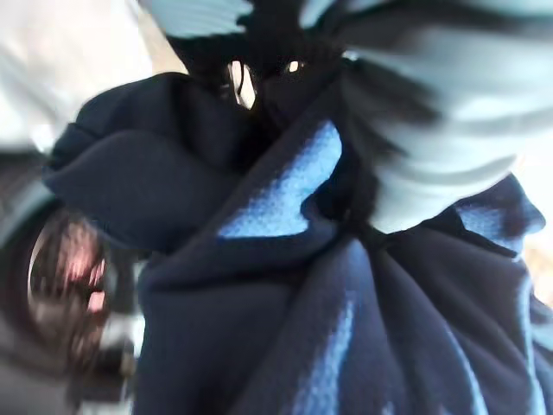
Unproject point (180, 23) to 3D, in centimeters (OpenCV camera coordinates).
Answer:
(-2.7, -5.3, 7.2)

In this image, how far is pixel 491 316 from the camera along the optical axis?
0.076 m

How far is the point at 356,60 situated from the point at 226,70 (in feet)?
0.188

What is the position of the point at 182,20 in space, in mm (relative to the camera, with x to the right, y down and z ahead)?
(-26, -52, 70)

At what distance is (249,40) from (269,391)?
83mm

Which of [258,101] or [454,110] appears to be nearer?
[454,110]

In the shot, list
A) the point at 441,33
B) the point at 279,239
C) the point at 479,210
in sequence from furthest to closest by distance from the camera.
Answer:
1. the point at 479,210
2. the point at 279,239
3. the point at 441,33

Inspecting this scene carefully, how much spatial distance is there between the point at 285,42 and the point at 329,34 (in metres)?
0.024

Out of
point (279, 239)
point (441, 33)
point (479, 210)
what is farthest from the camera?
point (479, 210)

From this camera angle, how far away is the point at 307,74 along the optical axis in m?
0.068

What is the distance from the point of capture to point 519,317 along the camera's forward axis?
0.075 metres

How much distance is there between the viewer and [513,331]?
0.074 meters

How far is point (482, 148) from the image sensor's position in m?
0.050

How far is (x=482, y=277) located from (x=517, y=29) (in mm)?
67

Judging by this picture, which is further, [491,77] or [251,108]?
[251,108]

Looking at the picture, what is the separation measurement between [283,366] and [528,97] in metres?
0.058

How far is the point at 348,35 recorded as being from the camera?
0.048 m

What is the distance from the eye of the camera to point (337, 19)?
0.157 feet

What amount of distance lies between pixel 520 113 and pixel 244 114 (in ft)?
0.194

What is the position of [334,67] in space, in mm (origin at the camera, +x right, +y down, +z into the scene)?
(13, -38, 66)

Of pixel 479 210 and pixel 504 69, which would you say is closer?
pixel 504 69

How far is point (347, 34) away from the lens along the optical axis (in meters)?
0.048

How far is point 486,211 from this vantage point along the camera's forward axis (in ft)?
0.286
